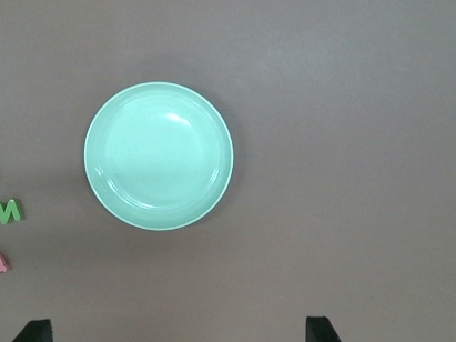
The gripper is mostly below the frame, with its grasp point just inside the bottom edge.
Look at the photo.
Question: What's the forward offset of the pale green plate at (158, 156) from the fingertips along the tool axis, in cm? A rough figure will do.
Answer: 44

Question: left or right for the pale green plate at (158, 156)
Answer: left

